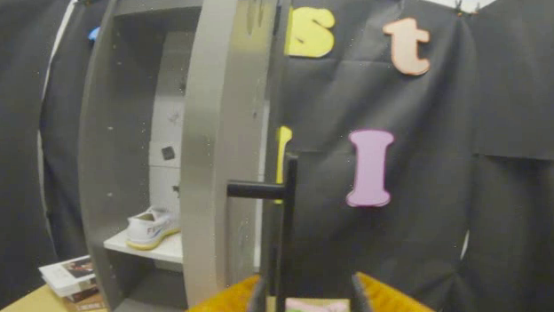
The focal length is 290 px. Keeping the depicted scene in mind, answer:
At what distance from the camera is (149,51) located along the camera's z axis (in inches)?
25.36

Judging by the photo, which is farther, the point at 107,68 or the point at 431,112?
the point at 431,112

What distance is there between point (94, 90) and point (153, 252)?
1.306ft

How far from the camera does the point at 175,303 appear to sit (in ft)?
1.951

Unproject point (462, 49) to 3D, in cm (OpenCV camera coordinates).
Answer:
(67.9, -47.1, 82.9)

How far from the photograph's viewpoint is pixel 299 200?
3.014 feet

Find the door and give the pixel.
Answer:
[225,136]

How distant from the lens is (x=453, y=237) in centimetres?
83.7

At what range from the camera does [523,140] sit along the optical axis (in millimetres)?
606

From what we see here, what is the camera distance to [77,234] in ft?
3.204

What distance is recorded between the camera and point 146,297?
598 mm

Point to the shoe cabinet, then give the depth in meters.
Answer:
(98, 144), 0.534 meters

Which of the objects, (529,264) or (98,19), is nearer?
(529,264)

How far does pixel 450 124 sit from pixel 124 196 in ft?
3.375

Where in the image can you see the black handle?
(283, 252)

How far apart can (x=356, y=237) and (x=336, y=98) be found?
54.4 centimetres

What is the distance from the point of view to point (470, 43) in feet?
2.663

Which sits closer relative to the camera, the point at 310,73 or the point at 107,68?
the point at 107,68

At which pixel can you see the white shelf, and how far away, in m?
[162, 252], 0.525 m

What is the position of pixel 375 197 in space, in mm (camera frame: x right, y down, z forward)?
(326, 158, 899)

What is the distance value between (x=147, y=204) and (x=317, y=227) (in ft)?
1.780
